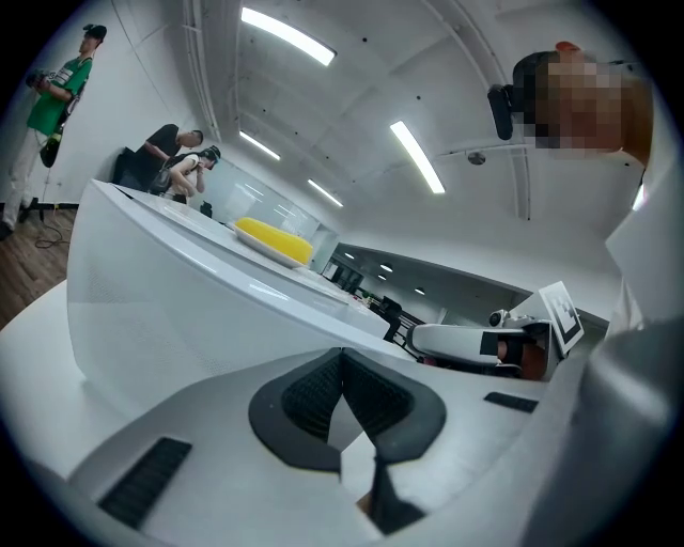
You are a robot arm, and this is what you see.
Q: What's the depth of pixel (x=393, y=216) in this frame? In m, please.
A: Depth: 4.303 m.
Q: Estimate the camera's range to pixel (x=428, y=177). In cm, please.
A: About 192.7 cm.
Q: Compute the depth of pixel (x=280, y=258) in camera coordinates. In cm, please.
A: Somewhere near 25.4 cm.
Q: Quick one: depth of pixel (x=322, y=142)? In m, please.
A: That's 3.480 m.
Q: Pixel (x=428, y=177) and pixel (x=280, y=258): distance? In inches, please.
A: About 98.1 in apart.
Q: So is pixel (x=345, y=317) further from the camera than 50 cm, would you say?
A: nope
